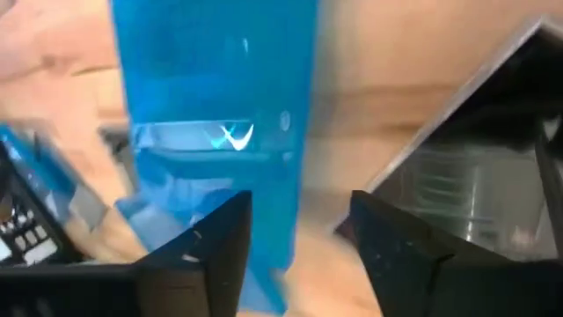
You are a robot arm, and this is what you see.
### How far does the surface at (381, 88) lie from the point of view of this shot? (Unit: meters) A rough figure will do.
Maybe 0.13 m.

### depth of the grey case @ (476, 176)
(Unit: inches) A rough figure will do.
I'd say 5 in.

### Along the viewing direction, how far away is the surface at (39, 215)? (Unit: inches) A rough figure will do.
That's 23 in.

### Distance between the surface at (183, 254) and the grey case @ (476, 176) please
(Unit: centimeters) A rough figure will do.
roughly 12 cm

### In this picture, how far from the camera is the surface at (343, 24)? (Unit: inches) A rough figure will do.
About 5 in from the camera.

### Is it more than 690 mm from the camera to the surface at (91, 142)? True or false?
false

